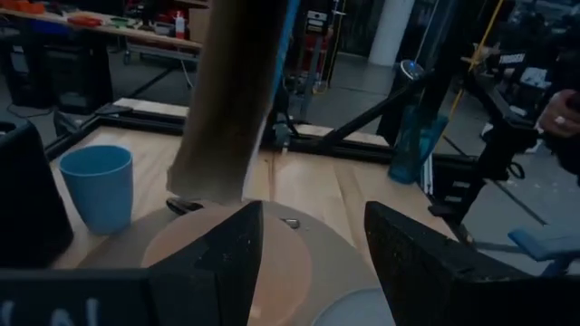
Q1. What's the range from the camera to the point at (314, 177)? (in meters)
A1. 0.63

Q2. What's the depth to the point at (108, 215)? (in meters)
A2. 0.38

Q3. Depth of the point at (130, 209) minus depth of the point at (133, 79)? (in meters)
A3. -3.03

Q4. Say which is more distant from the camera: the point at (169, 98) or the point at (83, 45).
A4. point at (169, 98)

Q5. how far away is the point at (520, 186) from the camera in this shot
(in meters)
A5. 2.93

